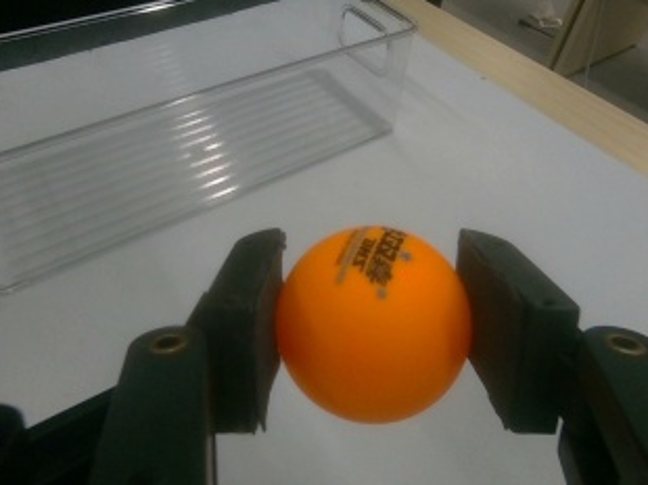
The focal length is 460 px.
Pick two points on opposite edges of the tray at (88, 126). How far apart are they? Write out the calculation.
Physical size ≈ 12.1 cm
Edge pixels: (130, 10), (174, 221)
Size in the image = √((174 − 130)² + (221 − 10)²) = 216 px
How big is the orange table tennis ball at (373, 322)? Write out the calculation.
Physical size ≈ 3.3 cm
Edge pixels: (373, 226), (373, 421)
Size in the image = 421 − 226 = 195 px
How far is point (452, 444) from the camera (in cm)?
18.4
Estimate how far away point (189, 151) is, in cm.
25.0
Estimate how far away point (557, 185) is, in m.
0.286
